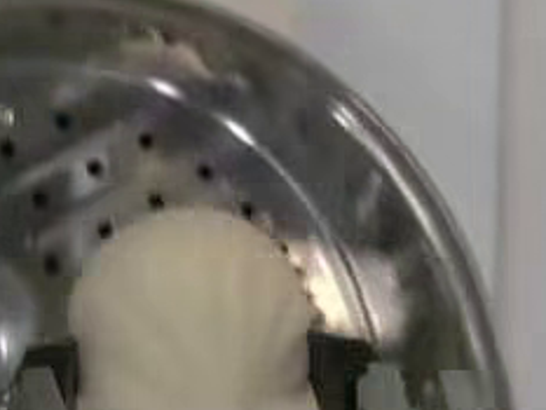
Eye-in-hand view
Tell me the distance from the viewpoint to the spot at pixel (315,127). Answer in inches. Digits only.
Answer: 11.2
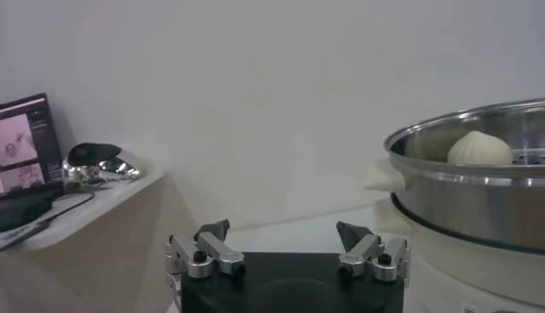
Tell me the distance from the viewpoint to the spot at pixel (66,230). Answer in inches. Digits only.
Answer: 16.4
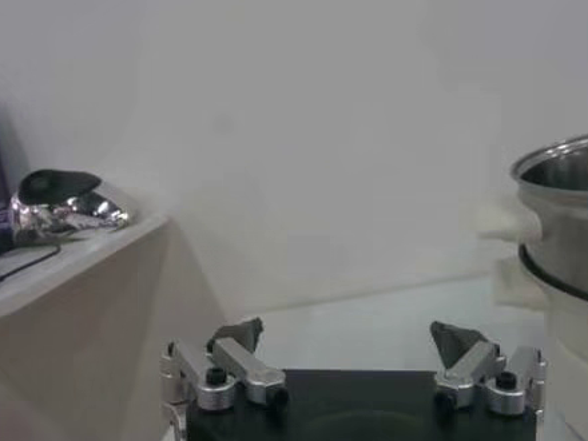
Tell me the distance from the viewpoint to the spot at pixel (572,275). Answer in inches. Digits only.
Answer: 10.9
